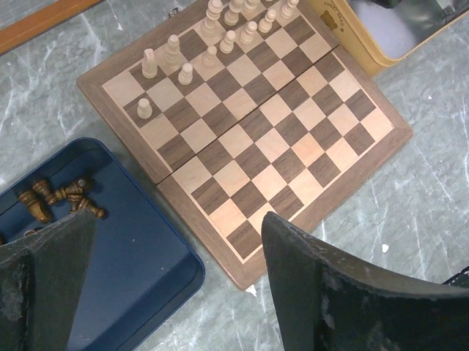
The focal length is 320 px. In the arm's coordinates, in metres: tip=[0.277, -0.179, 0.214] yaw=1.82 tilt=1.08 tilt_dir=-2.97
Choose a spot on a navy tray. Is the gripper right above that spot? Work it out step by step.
Navy tray: pixel (144, 277)
Going straight down, the gripper lands at: (158, 226)
Gap right in the image ≈ -0.014 m
Gap up in the image ≈ -0.054 m
Image right, in the arm's axes = (cos(yaw), sin(yaw)) = (cos(1.82), sin(1.82)) = (-0.247, 0.969)
Image up, in the arm's axes = (-sin(yaw), cos(yaw)) = (-0.969, -0.247)
Move = gap right · image right + gap up · image up = -0.014 · (-0.247, 0.969) + (-0.054) · (-0.969, -0.247) = (0.056, 0.000) m
New position = tip + move = (0.277, -0.179) + (0.056, 0.000) = (0.333, -0.179) m
Length of the move = √(0.056² + 0.000²) = 0.056 m
Lined up (within 0.02 m)? 0.056 ≥ 0.02, so no
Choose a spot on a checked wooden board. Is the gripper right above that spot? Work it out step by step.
Checked wooden board: pixel (263, 139)
Going straight down, the gripper lands at: (158, 226)
Gap right in the image ≈ 0.113 m
Gap up in the image ≈ 0.098 m
Image right, in the arm's axes = (cos(yaw), sin(yaw)) = (cos(1.82), sin(1.82)) = (-0.247, 0.969)
Image up, in the arm's axes = (-sin(yaw), cos(yaw)) = (-0.969, -0.247)
Move = gap right · image right + gap up · image up = 0.113 · (-0.247, 0.969) + 0.098 · (-0.969, -0.247) = (-0.123, 0.085) m
New position = tip + move = (0.277, -0.179) + (-0.123, 0.085) = (0.154, -0.094) m
Length of the move = √((-0.123)² + 0.085²) = 0.150 m
Lined up (within 0.02 m)? 0.150 ≥ 0.02, so no
